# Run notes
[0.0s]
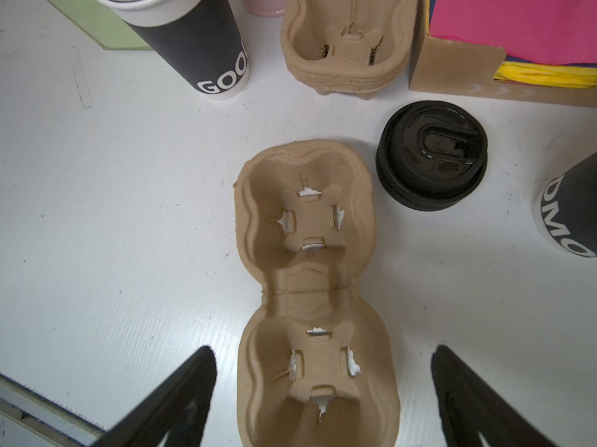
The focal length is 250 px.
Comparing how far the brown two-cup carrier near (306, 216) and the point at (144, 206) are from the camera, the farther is the point at (144, 206).
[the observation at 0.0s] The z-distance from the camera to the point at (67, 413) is 23.9 centimetres.
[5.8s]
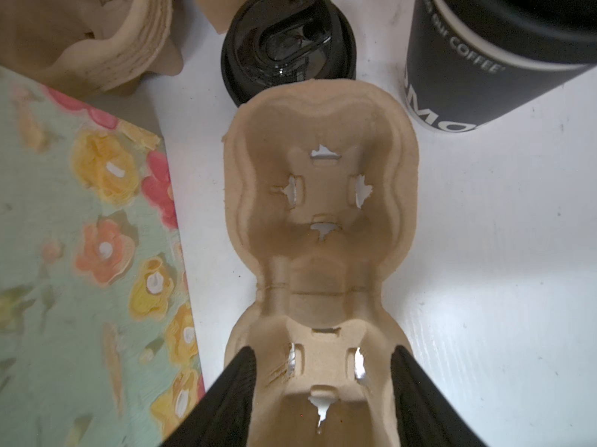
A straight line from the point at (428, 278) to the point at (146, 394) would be 18.6 centimetres long.
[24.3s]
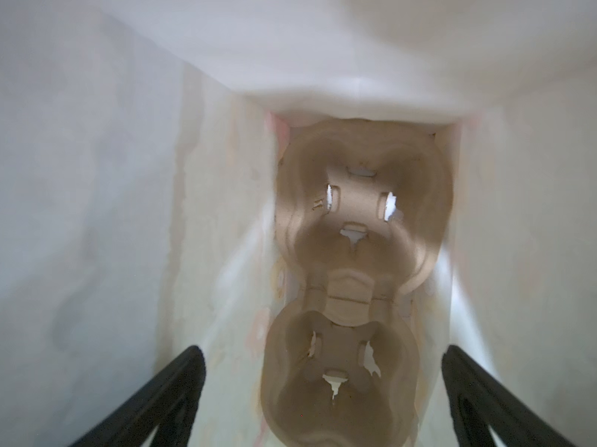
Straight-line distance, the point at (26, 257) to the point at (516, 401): 13.1 centimetres.
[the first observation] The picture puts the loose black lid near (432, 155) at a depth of 19.0 centimetres.
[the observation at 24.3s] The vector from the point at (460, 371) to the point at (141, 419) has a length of 9.8 centimetres.
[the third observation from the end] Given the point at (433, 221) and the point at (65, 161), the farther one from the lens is the point at (65, 161).
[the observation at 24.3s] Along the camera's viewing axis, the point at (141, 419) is 7.1 centimetres out.
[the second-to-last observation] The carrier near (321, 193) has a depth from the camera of 16.9 centimetres.
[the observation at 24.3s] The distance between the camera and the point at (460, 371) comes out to 8.2 centimetres.
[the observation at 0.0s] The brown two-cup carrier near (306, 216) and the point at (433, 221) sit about 11.4 centimetres from each other.
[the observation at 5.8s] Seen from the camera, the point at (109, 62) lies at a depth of 15.3 centimetres.
